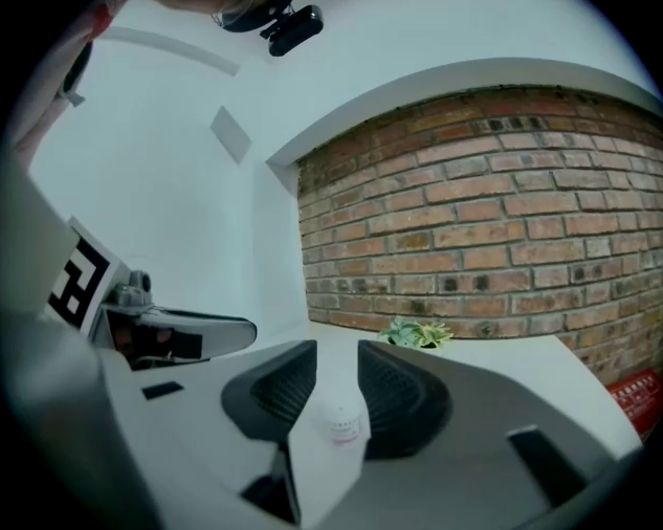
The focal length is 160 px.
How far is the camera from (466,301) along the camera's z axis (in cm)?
31.0

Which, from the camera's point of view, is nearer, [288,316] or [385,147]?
[385,147]

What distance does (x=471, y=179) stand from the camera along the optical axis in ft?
0.927

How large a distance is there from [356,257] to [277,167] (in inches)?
19.50

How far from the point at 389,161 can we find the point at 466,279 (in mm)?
387

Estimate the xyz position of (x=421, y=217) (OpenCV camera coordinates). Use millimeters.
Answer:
(235, -124, 370)

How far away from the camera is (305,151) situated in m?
0.517

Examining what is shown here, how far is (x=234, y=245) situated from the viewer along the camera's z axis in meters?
0.574

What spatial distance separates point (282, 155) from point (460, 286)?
2.345ft

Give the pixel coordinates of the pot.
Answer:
(346,426)

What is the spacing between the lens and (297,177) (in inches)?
25.20

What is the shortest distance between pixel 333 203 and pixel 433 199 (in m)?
0.318

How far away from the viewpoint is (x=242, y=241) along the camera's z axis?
53.5 centimetres

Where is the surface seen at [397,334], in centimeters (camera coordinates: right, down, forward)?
(13.7, 14.6, 30.0)

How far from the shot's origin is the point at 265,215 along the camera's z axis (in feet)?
1.768

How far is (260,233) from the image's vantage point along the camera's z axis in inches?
20.55

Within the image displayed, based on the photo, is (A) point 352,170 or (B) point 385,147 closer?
(B) point 385,147
